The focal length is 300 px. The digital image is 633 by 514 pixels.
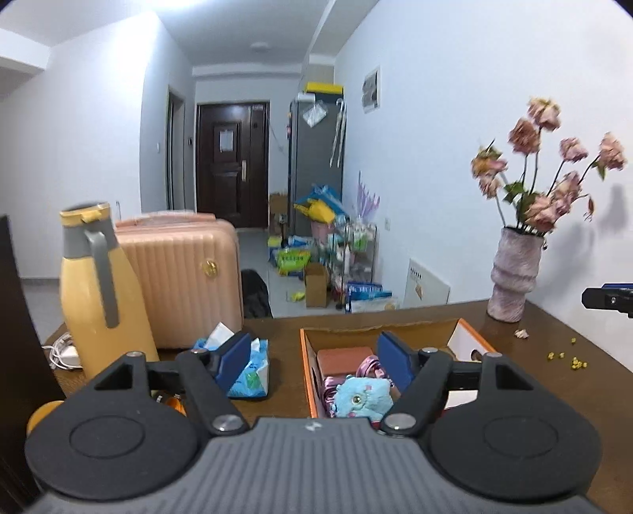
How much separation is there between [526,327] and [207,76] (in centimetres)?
489.1

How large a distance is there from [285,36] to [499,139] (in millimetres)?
3094

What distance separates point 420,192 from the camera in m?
1.529

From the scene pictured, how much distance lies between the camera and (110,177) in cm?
213.5

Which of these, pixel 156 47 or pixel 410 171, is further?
pixel 156 47

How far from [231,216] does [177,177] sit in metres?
1.254

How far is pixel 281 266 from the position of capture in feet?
9.466

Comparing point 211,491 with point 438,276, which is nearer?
point 211,491

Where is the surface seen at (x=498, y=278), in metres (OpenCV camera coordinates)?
(0.470, 0.036, 0.659)

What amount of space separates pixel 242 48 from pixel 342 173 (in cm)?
223.0

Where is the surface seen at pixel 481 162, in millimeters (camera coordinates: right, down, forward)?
(287, -176, 432)

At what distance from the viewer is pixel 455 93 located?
3.555ft

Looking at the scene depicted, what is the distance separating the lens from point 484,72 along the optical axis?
33.89 inches

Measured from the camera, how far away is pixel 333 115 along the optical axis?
279.3cm

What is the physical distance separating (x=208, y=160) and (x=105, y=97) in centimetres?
240.2

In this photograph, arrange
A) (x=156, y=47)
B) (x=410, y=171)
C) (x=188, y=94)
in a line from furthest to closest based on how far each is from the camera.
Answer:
(x=188, y=94) > (x=156, y=47) > (x=410, y=171)

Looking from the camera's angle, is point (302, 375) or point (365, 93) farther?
point (365, 93)

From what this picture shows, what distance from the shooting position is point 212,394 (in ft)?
0.231

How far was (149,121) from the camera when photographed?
2.288 metres

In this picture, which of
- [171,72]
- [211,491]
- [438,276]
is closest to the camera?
[211,491]

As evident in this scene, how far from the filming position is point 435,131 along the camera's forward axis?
1.300 m

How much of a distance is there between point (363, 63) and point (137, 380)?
277.0 centimetres

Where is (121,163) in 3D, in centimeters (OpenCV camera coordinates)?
(-173.8, -89.9, 212.6)
